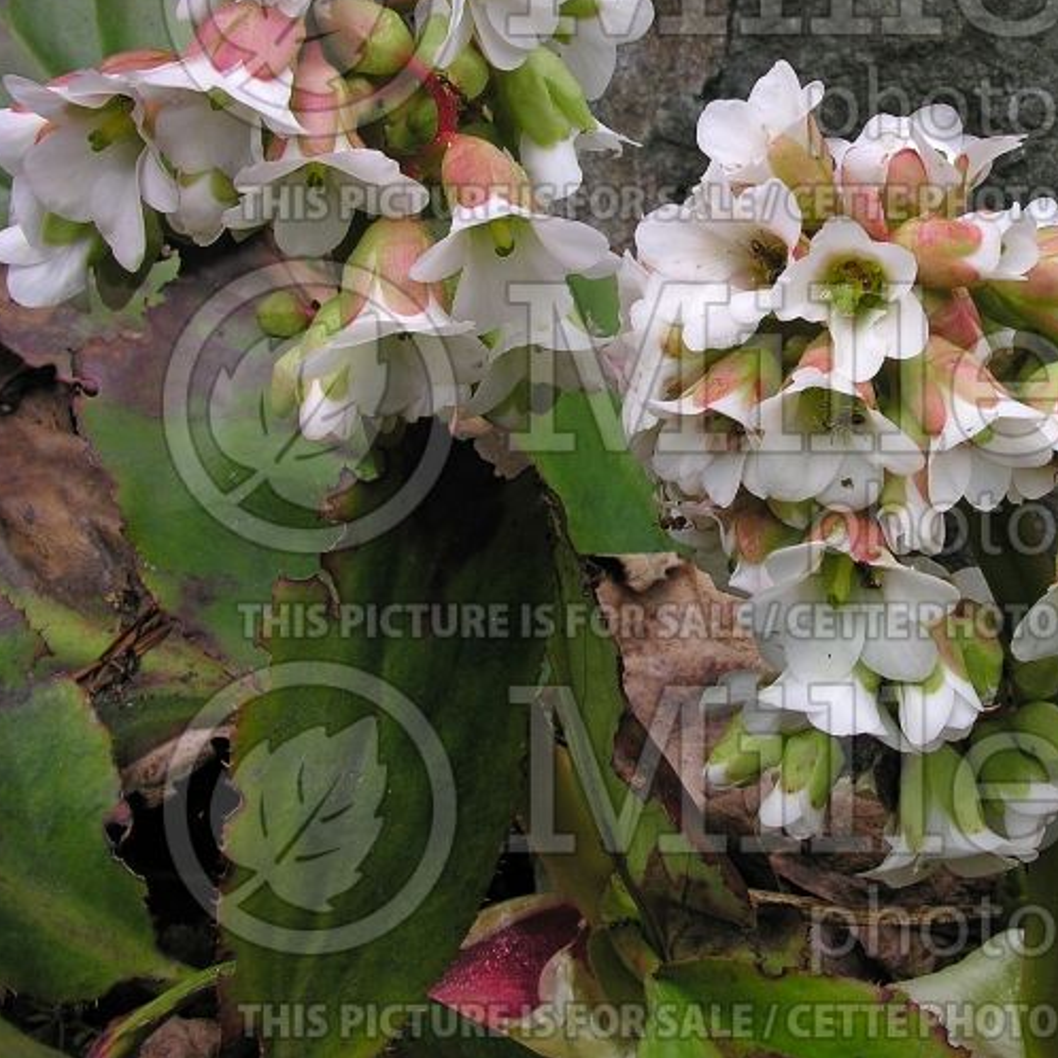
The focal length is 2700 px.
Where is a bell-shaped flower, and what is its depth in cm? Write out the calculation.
Location: (848, 606)
Edges: (751, 598), (944, 617)
Span in the image = √((944 - 751)² + (617 - 598)²) = 194 px
Physical span ≈ 2.5 cm
Distance from the camera = focal length × physical span / span in the image = 2700 × 2.5 / 194 = 34.8 cm
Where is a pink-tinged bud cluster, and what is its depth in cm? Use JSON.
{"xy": [933, 428], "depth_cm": 33.0}
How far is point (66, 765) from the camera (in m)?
0.40
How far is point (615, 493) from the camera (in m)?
0.45
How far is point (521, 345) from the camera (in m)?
0.35
